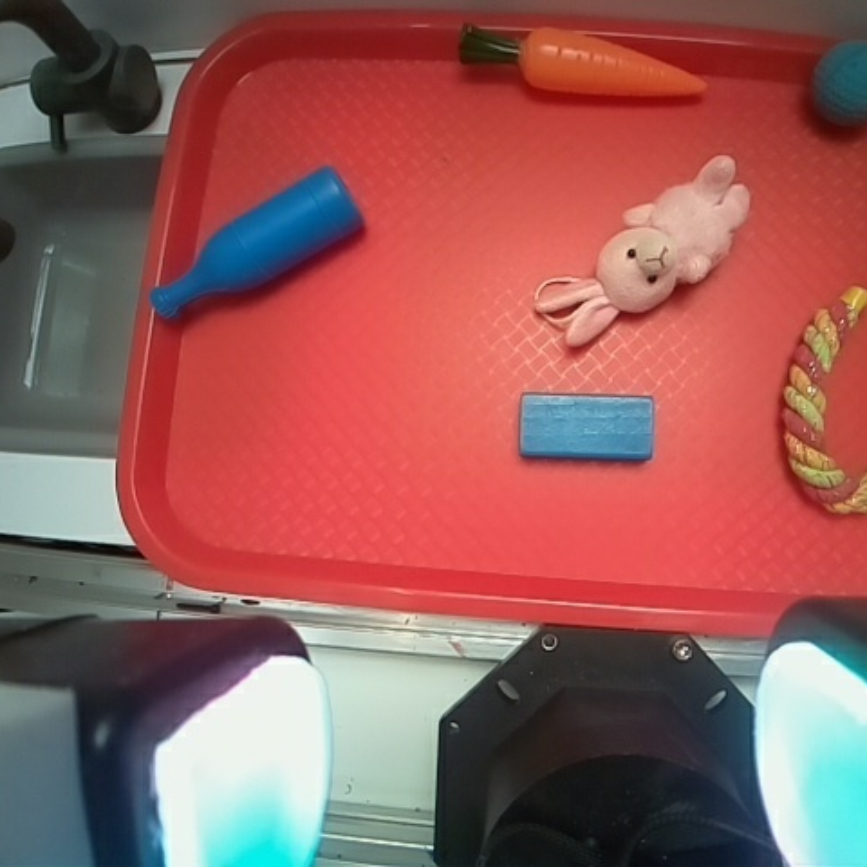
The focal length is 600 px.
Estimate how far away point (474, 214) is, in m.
0.308
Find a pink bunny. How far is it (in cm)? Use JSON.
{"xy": [654, 264], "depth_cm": 26.3}
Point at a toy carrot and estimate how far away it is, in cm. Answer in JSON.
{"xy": [593, 62], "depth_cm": 29.3}
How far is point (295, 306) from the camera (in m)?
0.307
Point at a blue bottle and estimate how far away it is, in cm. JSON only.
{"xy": [257, 242], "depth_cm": 27.8}
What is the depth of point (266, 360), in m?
0.305
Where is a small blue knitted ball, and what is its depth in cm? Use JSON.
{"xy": [857, 82], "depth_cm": 27.7}
